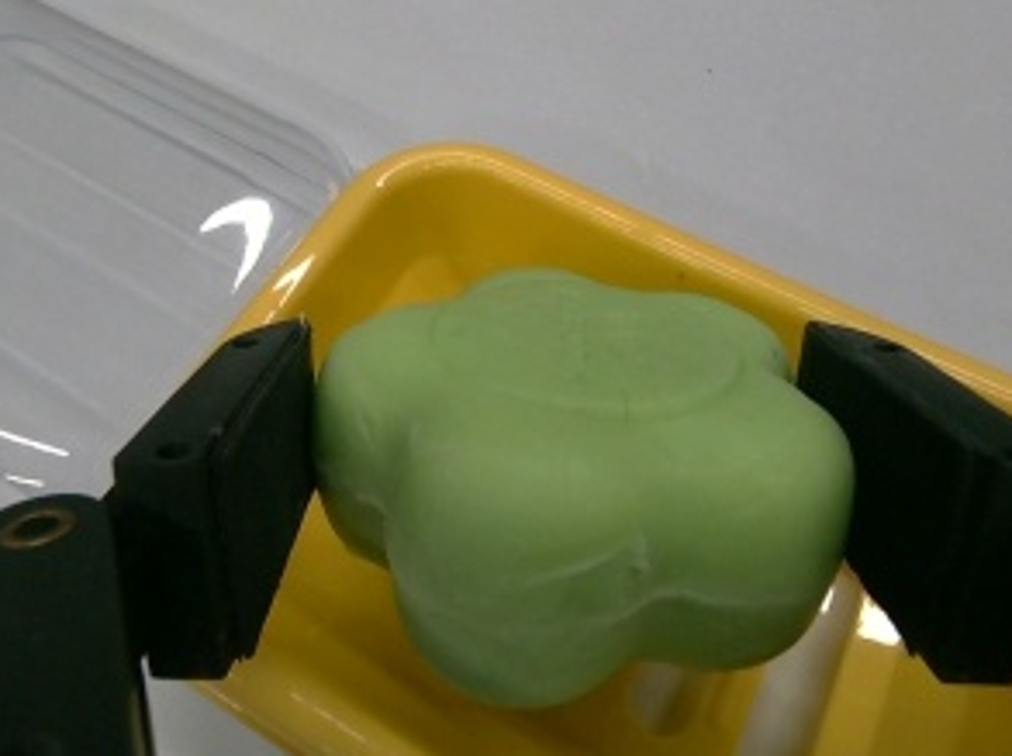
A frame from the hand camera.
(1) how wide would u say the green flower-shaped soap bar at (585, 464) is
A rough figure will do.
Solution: Maybe 2 inches.
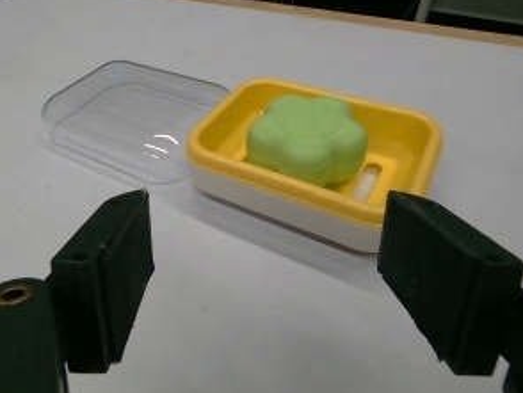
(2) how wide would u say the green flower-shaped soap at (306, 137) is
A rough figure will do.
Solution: Maybe 2 inches.
